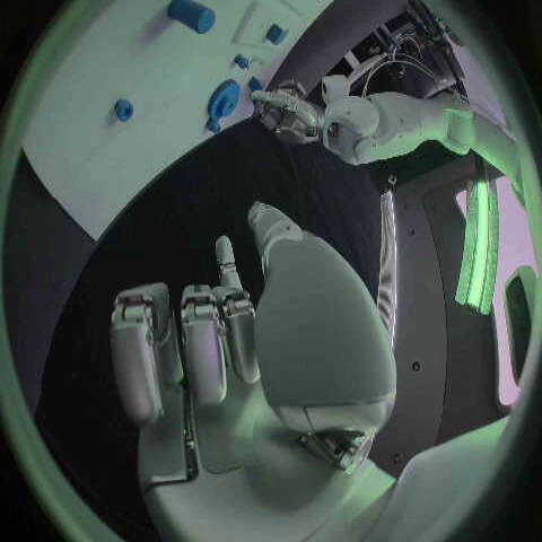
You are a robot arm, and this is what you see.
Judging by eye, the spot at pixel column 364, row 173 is 5.8 feet from the camera.
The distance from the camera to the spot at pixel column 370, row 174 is 6.6 feet.
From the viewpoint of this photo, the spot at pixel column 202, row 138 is 0.8 feet away.
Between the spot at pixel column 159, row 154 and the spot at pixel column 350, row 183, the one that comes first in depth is the spot at pixel column 159, row 154.
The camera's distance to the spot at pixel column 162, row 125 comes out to 0.4 feet.
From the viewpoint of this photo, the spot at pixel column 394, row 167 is 5.8 feet away.
